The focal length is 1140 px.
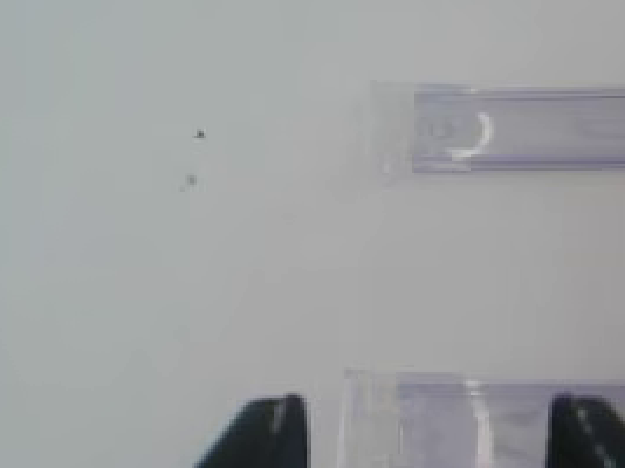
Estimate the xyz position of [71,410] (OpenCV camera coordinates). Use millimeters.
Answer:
(-75, 55, 372)

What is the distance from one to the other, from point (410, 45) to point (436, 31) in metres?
0.012

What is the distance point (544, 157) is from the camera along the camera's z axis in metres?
0.386

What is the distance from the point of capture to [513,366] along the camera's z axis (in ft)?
1.140

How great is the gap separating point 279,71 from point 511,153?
98mm

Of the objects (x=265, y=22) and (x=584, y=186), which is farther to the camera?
(x=265, y=22)

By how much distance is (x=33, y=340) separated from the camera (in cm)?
38.8

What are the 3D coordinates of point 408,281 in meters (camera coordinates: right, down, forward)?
(0.031, 0.016, 0.372)

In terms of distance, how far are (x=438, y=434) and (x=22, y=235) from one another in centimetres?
16.7

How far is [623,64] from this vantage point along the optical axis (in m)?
0.405

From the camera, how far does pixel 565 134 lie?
389mm

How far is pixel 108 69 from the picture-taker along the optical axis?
1.476 feet

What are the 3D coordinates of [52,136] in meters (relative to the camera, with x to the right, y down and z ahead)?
(-0.096, -0.036, 0.435)

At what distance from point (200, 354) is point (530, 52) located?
0.162 metres

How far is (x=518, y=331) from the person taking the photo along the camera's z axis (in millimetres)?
353

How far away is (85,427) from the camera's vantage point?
0.368 m

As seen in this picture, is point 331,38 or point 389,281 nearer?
point 389,281

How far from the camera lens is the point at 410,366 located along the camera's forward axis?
0.355 meters

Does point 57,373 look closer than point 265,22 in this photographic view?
Yes

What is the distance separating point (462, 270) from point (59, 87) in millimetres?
179

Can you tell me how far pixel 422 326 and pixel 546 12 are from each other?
0.141m
